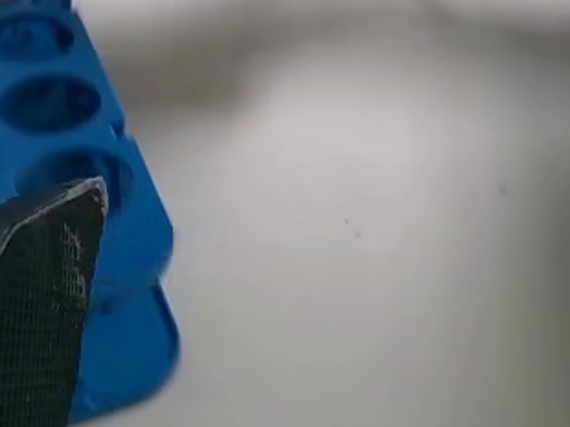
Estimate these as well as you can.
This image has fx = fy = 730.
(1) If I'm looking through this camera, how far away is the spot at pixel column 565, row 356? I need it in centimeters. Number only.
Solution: 20.8
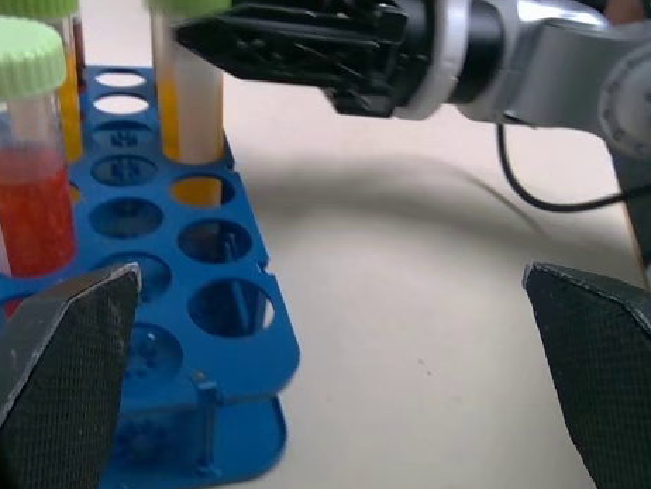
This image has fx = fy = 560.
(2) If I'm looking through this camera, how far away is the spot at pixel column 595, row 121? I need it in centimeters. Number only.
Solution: 27.1
